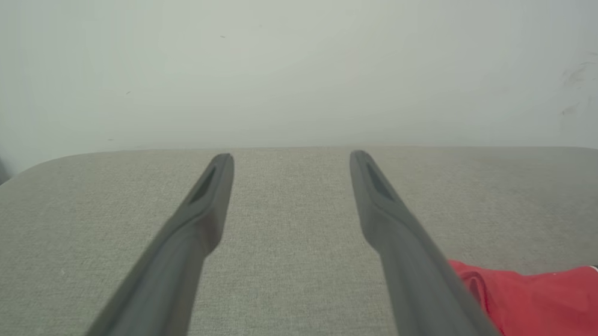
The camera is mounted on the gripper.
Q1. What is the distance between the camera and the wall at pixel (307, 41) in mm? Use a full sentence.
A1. The distance between the lens and the wall at pixel (307, 41) is 587 mm.

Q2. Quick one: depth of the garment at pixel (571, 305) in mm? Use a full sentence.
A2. The z-distance from the camera to the garment at pixel (571, 305) is 206 mm.

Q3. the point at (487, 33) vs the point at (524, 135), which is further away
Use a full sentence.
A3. Out of the point at (487, 33) and the point at (524, 135), the one further from the camera is the point at (524, 135).

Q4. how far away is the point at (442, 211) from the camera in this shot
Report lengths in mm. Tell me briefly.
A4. The camera depth at the point at (442, 211) is 346 mm.

